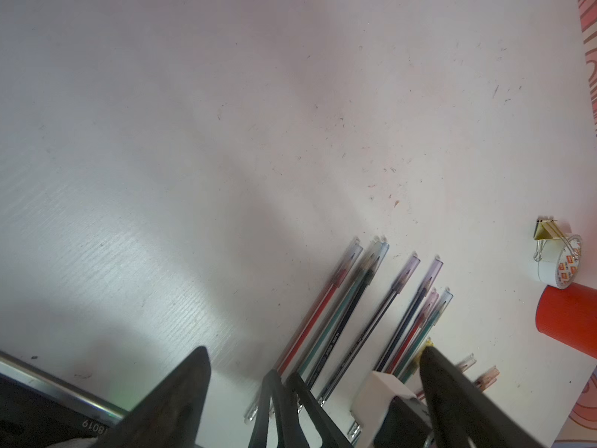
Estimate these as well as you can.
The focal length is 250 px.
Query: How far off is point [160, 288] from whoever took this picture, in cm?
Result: 20.4 cm
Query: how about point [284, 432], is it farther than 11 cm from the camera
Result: Yes
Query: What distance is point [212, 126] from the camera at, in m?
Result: 0.196 m
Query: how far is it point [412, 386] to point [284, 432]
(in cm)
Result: 24.4 cm
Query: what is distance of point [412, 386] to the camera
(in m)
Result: 0.339 m
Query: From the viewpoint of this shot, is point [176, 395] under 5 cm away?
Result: No
